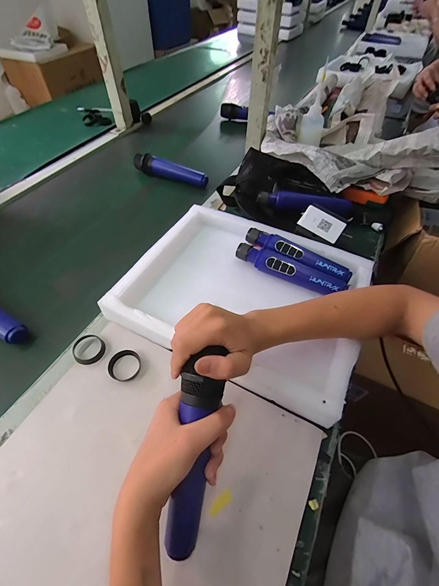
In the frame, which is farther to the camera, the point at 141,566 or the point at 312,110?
the point at 312,110

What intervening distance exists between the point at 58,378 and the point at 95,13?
2.907 feet

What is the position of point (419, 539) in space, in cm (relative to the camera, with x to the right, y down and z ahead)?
(25.2, 31.0, 34.3)

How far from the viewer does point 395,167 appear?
2.082 ft

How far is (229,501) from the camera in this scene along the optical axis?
0.994 feet

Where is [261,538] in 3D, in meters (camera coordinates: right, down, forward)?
(0.044, 0.258, 0.287)

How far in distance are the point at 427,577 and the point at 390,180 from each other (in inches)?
26.35

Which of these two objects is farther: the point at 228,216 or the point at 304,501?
the point at 228,216

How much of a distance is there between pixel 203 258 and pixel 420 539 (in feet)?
1.596

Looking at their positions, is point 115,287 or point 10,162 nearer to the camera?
point 115,287

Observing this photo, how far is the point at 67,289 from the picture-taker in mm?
575

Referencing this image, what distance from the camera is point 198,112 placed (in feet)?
3.240

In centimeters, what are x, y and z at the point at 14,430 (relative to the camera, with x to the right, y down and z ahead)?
(-25.4, 17.0, 33.8)

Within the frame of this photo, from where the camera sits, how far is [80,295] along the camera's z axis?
1.920ft

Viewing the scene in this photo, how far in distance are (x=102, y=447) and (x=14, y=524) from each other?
100mm

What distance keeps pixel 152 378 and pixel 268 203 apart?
0.407 metres

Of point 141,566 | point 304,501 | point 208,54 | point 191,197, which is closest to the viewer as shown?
point 141,566

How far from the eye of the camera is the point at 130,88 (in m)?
1.819

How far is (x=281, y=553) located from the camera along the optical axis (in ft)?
0.920

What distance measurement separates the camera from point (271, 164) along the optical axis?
61.1 cm

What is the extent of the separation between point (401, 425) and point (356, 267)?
44.4 centimetres

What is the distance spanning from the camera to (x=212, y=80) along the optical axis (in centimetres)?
126.6

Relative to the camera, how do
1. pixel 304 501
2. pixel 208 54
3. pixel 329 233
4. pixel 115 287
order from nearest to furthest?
pixel 304 501 < pixel 115 287 < pixel 329 233 < pixel 208 54
